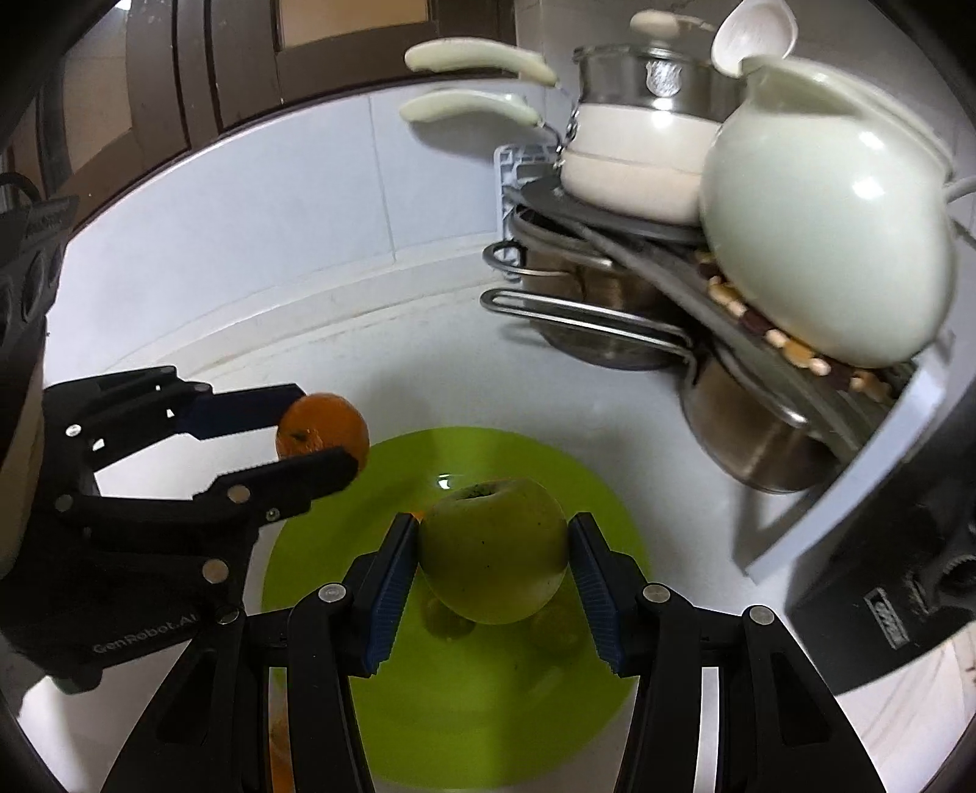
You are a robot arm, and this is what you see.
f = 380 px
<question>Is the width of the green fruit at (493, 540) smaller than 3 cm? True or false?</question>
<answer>False</answer>
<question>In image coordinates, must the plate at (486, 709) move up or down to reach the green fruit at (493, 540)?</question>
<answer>up</answer>
